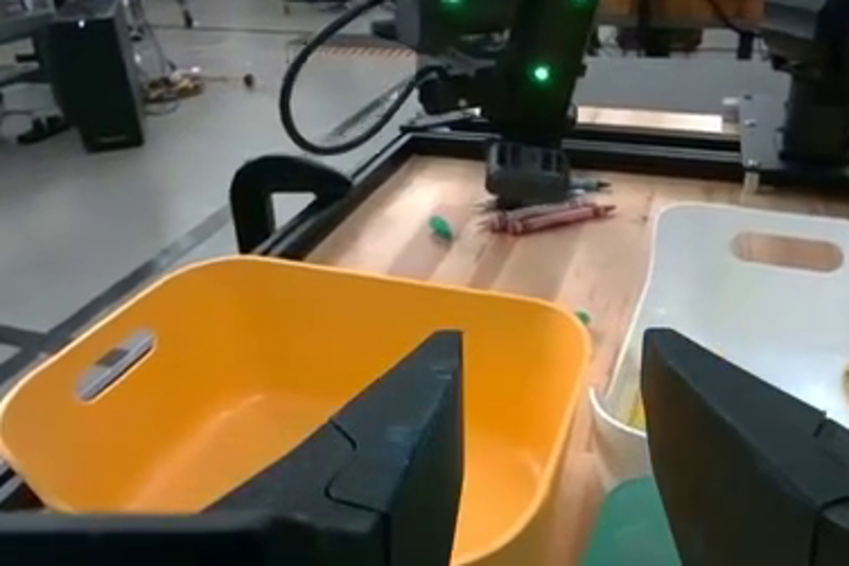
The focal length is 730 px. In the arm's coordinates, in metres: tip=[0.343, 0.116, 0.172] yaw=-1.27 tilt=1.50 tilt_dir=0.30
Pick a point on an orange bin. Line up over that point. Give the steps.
Orange bin: pixel (258, 337)
Going straight down, the gripper lands: below the image
Error right in the image: about -0.133 m
Error up in the image: about 0.227 m
Image right, in the arm's axes = (cos(yaw), sin(yaw)) = (cos(-1.27), sin(-1.27)) = (0.296, -0.955)
Image up, in the arm's axes = (-sin(yaw), cos(yaw)) = (0.955, 0.296)
Move = error right * image right + error up * image up = -0.133 * (0.296, -0.955) + 0.227 * (0.955, 0.296) = (0.177, 0.194) m
New position = tip + move = (0.343, 0.116) + (0.177, 0.194) = (0.520, 0.310) m
Distance to move = sqrt(0.177^2 + 0.194^2) = 0.263 m
Lined up already (within 0.02 m)? 0.263 >= 0.02, so no
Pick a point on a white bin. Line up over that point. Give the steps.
White bin: pixel (791, 321)
Going straight down, the gripper lands: below the image
Error right in the image: about 0.150 m
Error up in the image: about 0.256 m
Image right, in the arm's axes = (cos(yaw), sin(yaw)) = (cos(-1.27), sin(-1.27)) = (0.296, -0.955)
Image up, in the arm's axes = (-sin(yaw), cos(yaw)) = (0.955, 0.296)
Move = error right * image right + error up * image up = 0.150 * (0.296, -0.955) + 0.256 * (0.955, 0.296) = (0.289, -0.067) m
New position = tip + move = (0.343, 0.116) + (0.289, -0.067) = (0.632, 0.049) m
Distance to move = sqrt(0.289^2 + (-0.067)^2) = 0.297 m
Lined up already (within 0.02 m)? 0.297 >= 0.02, so no
